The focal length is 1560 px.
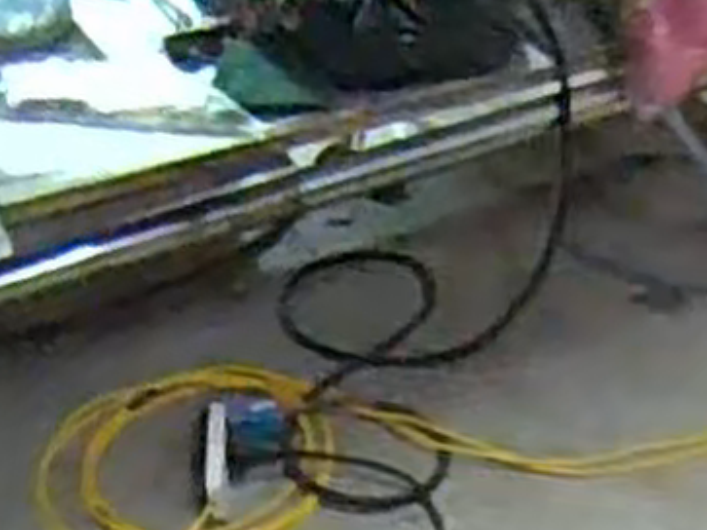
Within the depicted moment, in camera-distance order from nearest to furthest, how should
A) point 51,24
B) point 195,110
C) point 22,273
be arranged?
1. point 22,273
2. point 195,110
3. point 51,24

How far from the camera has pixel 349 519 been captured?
4.242 feet

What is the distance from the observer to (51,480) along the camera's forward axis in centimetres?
138.2

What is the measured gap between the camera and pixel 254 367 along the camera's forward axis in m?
1.44

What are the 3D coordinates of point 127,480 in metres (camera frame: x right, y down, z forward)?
(-0.198, 0.188, 1.355)

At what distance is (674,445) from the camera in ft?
4.27

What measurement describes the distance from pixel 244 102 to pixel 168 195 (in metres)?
0.11

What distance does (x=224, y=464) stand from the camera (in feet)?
4.37

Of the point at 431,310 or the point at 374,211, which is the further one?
the point at 374,211

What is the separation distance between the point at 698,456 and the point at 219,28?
58.9 cm

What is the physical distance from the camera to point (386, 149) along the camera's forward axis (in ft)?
4.40

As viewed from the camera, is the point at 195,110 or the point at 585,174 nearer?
the point at 195,110

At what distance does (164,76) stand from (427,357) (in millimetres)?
358

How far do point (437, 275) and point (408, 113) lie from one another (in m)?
0.25

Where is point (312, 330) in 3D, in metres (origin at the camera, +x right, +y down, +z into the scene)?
(-0.039, 0.063, 1.492)

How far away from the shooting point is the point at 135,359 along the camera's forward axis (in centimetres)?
147.4

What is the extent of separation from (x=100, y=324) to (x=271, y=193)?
0.25 m

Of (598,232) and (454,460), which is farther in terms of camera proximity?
(598,232)

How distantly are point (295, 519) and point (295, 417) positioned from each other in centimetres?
11.5

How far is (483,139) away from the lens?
136.5 cm

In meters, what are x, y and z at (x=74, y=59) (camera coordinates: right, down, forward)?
(-0.271, -0.200, 1.503)

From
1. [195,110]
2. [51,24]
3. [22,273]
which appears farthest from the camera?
[51,24]

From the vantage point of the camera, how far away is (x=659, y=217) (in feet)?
5.50
